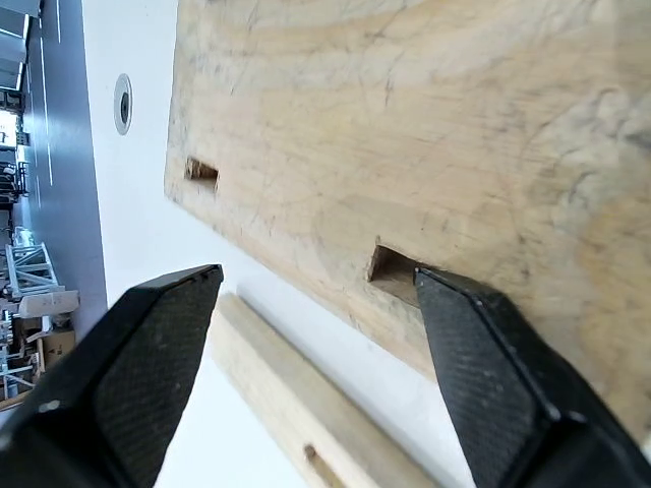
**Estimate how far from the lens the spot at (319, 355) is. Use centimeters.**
15.6 cm

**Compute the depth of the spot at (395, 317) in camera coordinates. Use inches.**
3.9 in

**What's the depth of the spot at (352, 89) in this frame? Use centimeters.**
10.1 cm

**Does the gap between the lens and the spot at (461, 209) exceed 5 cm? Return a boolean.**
true

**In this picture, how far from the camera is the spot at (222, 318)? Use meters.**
0.176 m

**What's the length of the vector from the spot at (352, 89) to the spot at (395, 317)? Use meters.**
0.076 m

